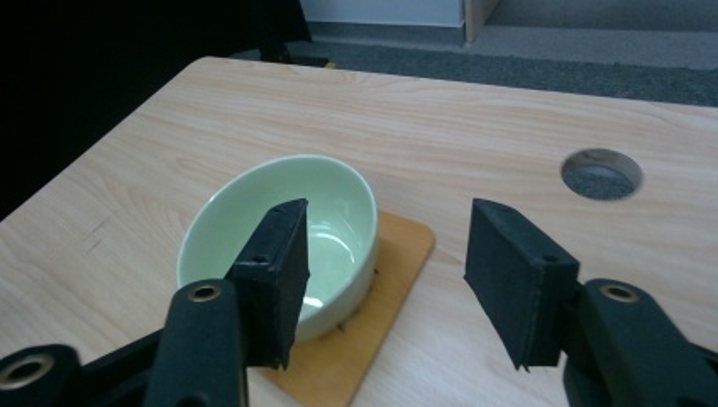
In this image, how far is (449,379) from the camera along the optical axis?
7.99 inches

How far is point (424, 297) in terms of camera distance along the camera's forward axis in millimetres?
236

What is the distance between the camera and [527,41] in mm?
1349

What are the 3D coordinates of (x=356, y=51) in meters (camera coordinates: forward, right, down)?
(1.615, -0.006, -0.666)

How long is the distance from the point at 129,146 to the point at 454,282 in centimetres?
42.1

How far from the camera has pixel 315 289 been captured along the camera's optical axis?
0.836ft

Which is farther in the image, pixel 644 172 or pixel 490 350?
pixel 644 172

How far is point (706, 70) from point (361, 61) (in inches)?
44.35

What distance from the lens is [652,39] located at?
118.4 cm

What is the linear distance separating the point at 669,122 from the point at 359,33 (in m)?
1.572

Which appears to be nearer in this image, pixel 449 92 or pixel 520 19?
pixel 449 92

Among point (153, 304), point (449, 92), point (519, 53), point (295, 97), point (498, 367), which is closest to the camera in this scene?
point (498, 367)

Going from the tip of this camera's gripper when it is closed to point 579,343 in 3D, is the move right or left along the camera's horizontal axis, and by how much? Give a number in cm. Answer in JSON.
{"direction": "right", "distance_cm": 3.2}

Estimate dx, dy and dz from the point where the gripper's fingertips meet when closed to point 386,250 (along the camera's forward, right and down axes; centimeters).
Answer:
(14.8, 1.2, 2.7)

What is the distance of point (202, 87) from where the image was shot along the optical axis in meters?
0.497

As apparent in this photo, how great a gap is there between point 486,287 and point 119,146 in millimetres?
500

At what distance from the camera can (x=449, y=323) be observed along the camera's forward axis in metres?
0.222

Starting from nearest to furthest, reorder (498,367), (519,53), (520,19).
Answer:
(498,367) < (519,53) < (520,19)

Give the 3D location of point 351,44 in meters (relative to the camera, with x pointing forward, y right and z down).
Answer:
(1.666, -0.029, -0.718)

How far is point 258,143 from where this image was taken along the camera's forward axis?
385mm

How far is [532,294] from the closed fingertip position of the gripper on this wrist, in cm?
4.9

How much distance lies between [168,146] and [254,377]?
0.305 meters

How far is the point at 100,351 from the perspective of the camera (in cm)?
27.4

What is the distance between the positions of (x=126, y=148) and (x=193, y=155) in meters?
0.115

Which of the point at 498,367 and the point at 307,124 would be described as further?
the point at 307,124

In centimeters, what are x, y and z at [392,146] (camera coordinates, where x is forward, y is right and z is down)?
(32.9, 3.1, -5.0)

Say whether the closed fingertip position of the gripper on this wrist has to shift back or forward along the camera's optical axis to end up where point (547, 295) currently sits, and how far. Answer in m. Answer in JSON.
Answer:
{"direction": "back", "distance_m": 0.041}
